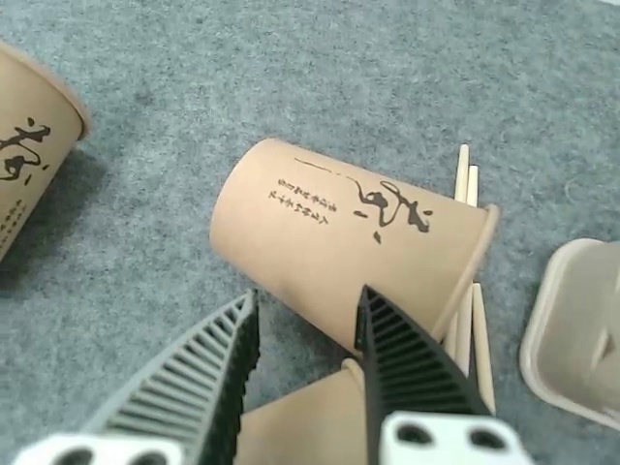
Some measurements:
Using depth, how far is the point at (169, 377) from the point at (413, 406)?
Roughly 50 mm.
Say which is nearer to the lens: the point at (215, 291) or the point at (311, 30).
The closer one is the point at (215, 291).
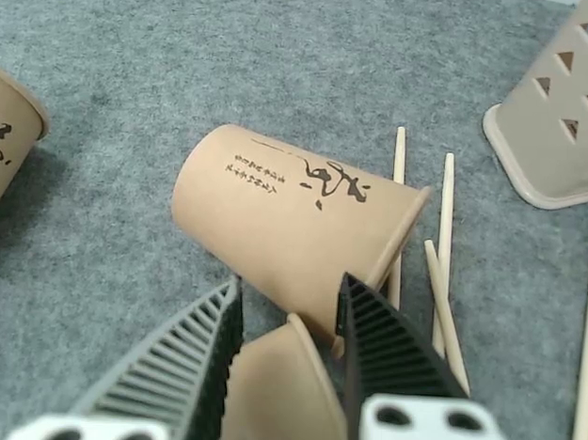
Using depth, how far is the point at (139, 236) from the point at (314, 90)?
Roughly 144 mm.
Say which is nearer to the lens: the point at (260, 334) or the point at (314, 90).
The closer one is the point at (260, 334).
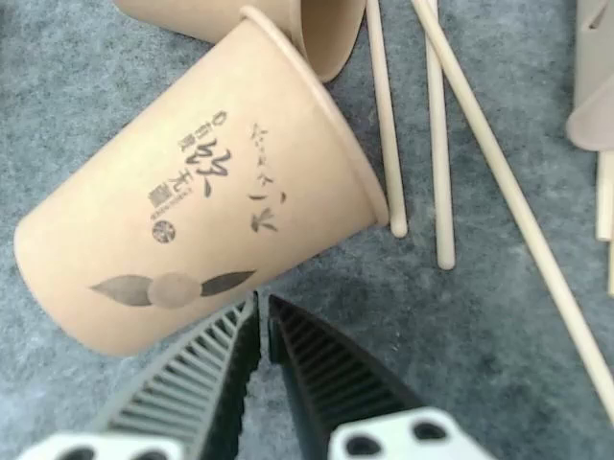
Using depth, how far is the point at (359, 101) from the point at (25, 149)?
Roughly 145 mm.
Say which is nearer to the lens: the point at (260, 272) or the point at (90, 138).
The closer one is the point at (260, 272).
